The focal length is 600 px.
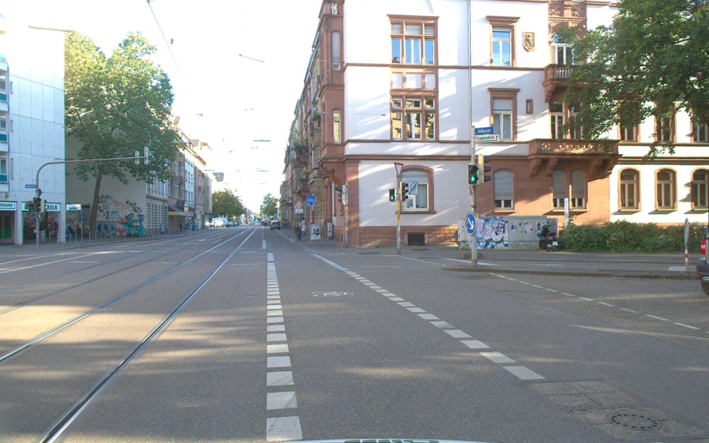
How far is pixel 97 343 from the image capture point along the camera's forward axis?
7.63 meters

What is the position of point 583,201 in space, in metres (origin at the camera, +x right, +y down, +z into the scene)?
(13.20, -0.95, 35.27)

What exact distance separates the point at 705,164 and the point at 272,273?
3090 cm

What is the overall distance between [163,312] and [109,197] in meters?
59.7

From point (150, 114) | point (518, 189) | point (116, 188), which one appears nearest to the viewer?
point (518, 189)

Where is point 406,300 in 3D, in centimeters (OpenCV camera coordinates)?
(87, 148, 1123)

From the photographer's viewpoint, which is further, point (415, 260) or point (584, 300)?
point (415, 260)

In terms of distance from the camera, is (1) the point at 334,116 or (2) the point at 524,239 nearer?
(2) the point at 524,239

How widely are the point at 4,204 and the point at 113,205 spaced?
20775 mm

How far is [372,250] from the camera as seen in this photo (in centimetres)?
2994

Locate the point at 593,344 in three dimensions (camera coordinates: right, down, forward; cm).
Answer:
(287, 149, 734)

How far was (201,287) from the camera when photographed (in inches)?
570

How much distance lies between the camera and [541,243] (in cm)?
2906

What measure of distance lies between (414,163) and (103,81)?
32685 millimetres

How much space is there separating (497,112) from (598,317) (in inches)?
1041

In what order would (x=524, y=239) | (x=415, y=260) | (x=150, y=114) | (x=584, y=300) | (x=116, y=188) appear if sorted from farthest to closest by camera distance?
1. (x=116, y=188)
2. (x=150, y=114)
3. (x=524, y=239)
4. (x=415, y=260)
5. (x=584, y=300)

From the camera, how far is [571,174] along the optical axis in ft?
115

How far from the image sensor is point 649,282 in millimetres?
14042

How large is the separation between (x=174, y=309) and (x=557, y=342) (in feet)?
21.8

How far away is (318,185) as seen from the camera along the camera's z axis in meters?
47.9

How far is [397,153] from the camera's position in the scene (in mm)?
33357

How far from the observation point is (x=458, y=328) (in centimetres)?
834

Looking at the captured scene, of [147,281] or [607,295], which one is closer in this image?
[607,295]
